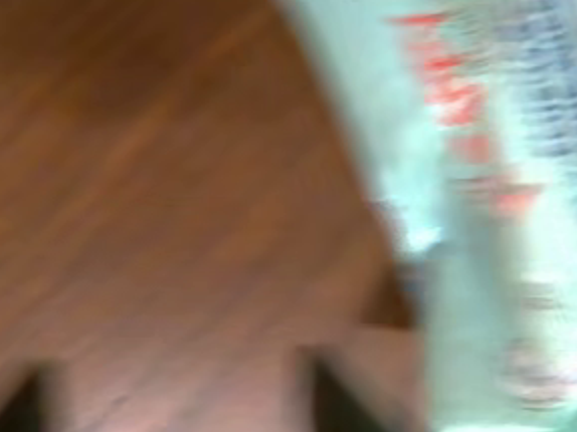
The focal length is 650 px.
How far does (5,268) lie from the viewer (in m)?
0.152

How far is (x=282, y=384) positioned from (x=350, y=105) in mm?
72

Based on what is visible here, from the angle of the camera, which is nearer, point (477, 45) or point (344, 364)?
point (477, 45)

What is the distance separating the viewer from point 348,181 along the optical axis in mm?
164

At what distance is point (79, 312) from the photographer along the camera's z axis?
0.157 metres

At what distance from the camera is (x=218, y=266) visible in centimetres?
16.2

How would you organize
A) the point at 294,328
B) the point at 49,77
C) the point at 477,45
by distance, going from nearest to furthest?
the point at 477,45, the point at 49,77, the point at 294,328

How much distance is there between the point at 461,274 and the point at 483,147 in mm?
24

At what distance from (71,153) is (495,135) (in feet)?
0.302

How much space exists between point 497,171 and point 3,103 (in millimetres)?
108

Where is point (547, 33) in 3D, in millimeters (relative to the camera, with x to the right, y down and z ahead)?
(45, -33, 124)

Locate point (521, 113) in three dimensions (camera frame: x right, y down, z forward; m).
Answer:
(0.041, -0.019, 0.127)

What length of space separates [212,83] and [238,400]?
0.261 feet

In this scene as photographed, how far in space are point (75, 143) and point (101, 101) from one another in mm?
12

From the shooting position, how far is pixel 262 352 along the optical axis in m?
0.167

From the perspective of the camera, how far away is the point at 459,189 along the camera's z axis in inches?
5.22

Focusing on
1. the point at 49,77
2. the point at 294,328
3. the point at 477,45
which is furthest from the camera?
the point at 294,328

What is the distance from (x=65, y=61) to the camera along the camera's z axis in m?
0.147

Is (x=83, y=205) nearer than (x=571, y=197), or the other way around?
(x=571, y=197)

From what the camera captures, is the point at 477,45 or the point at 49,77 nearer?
the point at 477,45

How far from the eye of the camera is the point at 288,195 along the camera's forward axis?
0.531 ft

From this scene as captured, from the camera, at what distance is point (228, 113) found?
6.13 inches

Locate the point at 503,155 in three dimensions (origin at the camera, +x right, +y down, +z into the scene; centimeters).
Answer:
(3.8, -1.1, 12.9)
